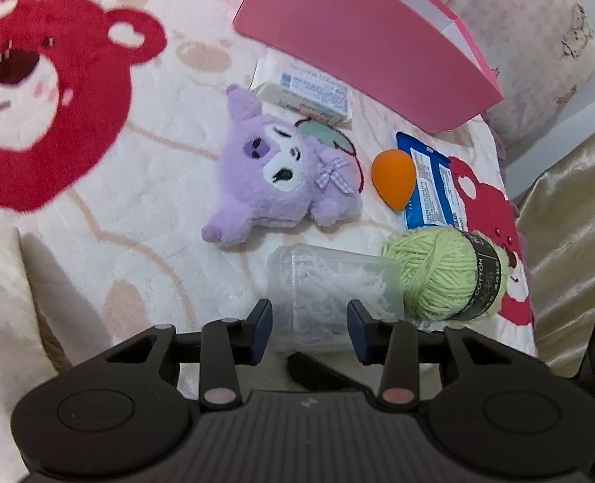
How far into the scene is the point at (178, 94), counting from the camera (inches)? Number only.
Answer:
7.4
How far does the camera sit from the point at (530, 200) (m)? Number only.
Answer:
0.560
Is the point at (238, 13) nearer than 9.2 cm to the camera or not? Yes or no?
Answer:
no
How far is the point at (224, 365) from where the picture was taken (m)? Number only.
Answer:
0.074
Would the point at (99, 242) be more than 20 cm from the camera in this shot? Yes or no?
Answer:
no
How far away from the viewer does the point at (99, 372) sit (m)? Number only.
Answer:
0.060
